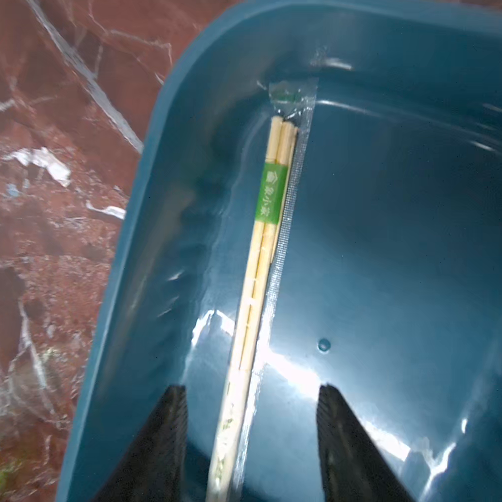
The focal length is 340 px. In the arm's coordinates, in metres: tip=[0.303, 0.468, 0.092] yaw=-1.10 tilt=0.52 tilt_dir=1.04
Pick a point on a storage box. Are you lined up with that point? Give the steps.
Storage box: pixel (454, 244)
Spot straight below the gripper: (297, 311)
Gap right in the image ≈ 0.069 m
Gap up in the image ≈ 0.034 m
Image right, in the arm's axes = (cos(yaw), sin(yaw)) = (cos(-1.10), sin(-1.10)) = (0.454, -0.891)
Image up, in the arm's axes = (-sin(yaw), cos(yaw)) = (0.891, 0.454)
Move = gap right × image right + gap up × image up = 0.069 × (0.454, -0.891) + 0.034 × (0.891, 0.454) = (0.062, -0.046) m
Target = tip + move = (0.303, 0.468) + (0.062, -0.046) = (0.365, 0.422) m
Length of the move = √(0.062² + (-0.046)²) = 0.077 m
Lined up (within 0.02 m)? 0.077 ≥ 0.02, so no
